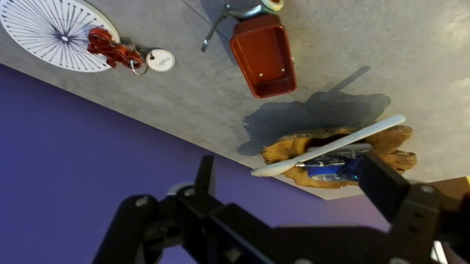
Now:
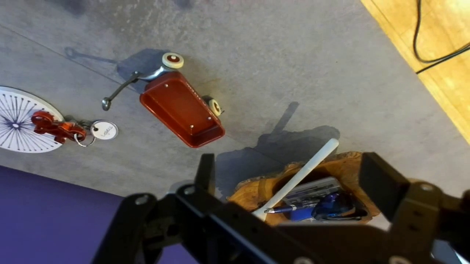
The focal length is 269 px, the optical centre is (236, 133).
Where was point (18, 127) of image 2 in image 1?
[67, 40]
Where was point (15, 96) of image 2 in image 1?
[74, 5]
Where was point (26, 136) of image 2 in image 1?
[74, 52]
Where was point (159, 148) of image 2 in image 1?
[208, 87]
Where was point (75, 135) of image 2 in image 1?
[132, 61]
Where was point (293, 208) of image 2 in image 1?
[321, 165]
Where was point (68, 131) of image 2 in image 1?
[125, 56]
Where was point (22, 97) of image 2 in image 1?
[82, 8]
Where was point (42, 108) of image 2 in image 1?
[101, 25]
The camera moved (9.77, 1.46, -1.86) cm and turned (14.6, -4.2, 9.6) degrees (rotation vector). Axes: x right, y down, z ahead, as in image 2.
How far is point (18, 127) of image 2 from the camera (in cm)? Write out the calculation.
Same point in image 1: (67, 40)
Lens distortion: small
Without the rotation = (67, 40) rotated by (-14.6, 4.2, -9.6) degrees = (93, 139)
Shift in x = 93 - 18 = 75 px
Pixels from centre = 93 - 236 = -143 px
Depth = (focal length * move right - pixels from centre * move ahead) / shift = (269 * 9.77 - (-143) * (-1.86)) / 75 = (2628.13 - 265.98) / 75 = 2362.15 / 75 = 31.5 cm
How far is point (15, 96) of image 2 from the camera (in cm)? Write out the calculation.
Same point in image 1: (74, 5)
Lens distortion: small
Without the rotation = (74, 5) rotated by (-14.6, 4.2, -9.6) degrees = (98, 108)
Shift in x = 98 - 15 = 83 px
Pixels from centre = 98 - 236 = -138 px
Depth = (focal length * move right - pixels from centre * move ahead) / shift = (269 * 9.77 - (-138) * (-1.86)) / 83 = (2628.13 - 256.68) / 83 = 2371.45 / 83 = 28.6 cm
